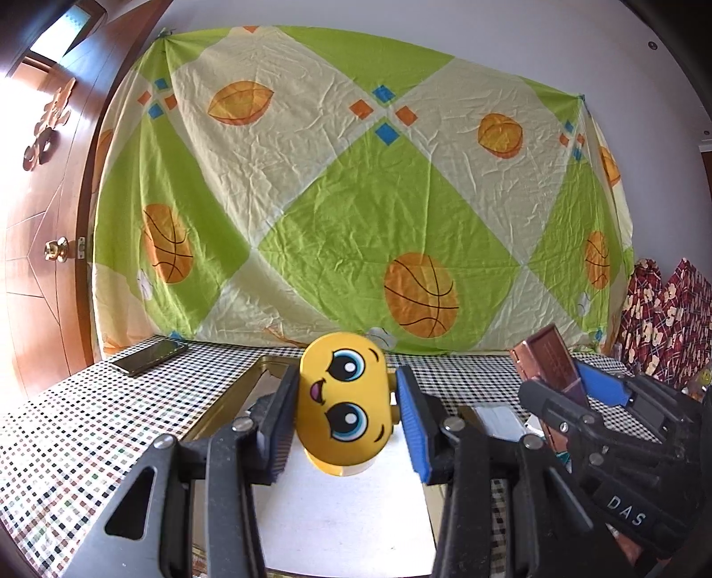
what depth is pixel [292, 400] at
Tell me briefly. About 4 inches.
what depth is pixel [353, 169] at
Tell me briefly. About 17 inches.
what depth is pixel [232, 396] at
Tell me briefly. About 10 inches.
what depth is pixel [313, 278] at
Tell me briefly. About 19 inches.
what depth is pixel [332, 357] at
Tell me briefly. About 5 inches.
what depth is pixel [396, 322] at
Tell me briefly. About 19 inches.
